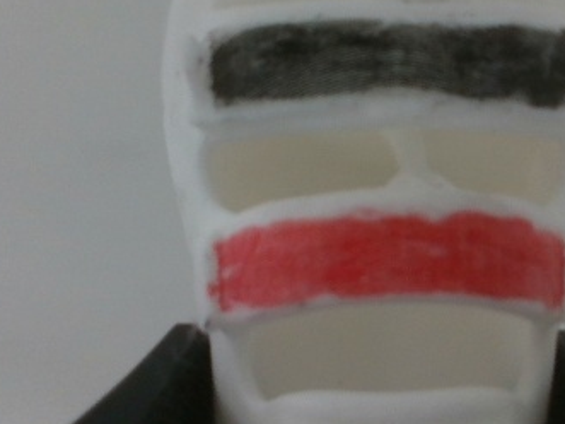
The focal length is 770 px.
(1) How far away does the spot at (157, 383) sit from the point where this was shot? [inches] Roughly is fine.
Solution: Maybe 4 in.
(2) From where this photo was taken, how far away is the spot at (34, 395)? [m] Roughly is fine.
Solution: I'd estimate 0.22 m.
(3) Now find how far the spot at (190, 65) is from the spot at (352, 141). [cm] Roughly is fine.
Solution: Straight line: 2 cm.
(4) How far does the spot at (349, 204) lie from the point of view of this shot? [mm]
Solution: It's roughly 83 mm from the lens.
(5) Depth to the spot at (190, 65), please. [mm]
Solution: Approximately 87 mm.
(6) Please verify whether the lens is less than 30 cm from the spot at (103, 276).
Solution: Yes
